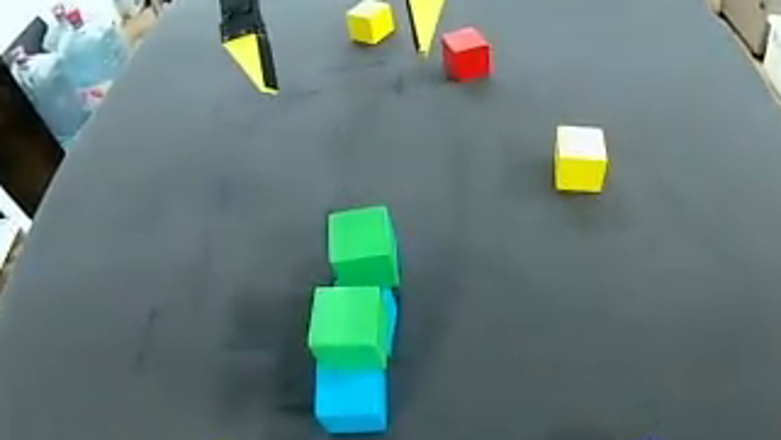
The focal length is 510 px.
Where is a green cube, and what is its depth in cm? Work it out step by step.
Pixel: (344, 312)
Endpoints: (347, 288), (347, 370)
Apparent span = 370 - 288 = 82 px
Actual span ~ 3.8 cm
Distance from the camera = focal length * actual span / apparent span = 510 * 3.8 / 82 = 23.6 cm
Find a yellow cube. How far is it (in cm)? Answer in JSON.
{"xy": [577, 147], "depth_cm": 30.4}
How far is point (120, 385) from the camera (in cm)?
27.8
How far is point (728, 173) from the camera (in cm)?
32.1
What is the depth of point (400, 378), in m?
0.267
